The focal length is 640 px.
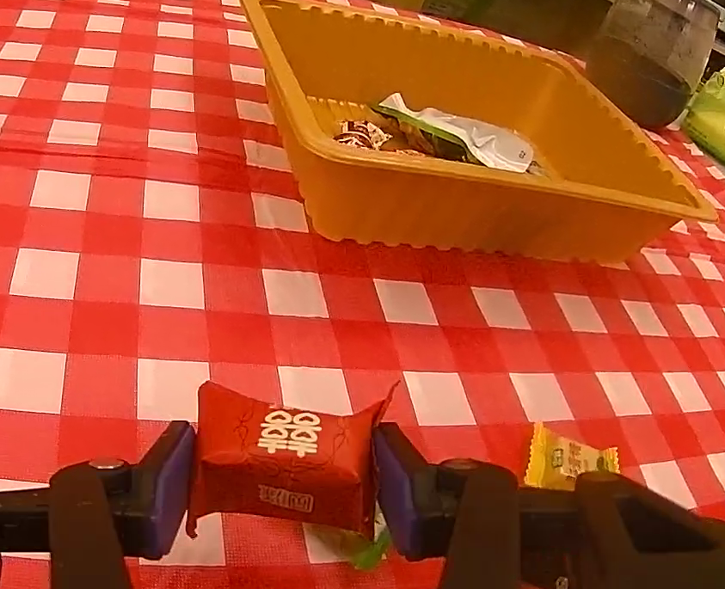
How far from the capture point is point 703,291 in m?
0.421

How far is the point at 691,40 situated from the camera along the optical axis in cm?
57.8

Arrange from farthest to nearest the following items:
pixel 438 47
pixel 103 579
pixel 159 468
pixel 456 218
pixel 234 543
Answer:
pixel 438 47
pixel 456 218
pixel 234 543
pixel 159 468
pixel 103 579

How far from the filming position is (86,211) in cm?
28.0

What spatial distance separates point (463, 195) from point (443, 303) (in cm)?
5.4

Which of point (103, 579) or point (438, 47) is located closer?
point (103, 579)

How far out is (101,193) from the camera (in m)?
0.292

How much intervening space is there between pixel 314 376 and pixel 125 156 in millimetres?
161

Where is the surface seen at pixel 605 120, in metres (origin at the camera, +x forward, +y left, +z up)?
(0.440, -0.182, 0.126)

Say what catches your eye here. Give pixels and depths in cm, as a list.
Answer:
- green-and-white packet [463, 132]: 39.2 cm
- larger red pillow-shaped snack pack [281, 468]: 13.1 cm

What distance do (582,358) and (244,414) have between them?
0.748ft

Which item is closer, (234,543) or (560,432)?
(234,543)

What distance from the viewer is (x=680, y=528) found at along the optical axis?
0.080 meters

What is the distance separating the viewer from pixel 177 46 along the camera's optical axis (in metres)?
0.435

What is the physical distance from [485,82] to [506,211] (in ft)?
0.642

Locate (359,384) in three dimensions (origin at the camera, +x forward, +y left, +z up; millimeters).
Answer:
(262, 1, -37)

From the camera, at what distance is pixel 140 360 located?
0.768 feet

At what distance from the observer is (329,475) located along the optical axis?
131 mm
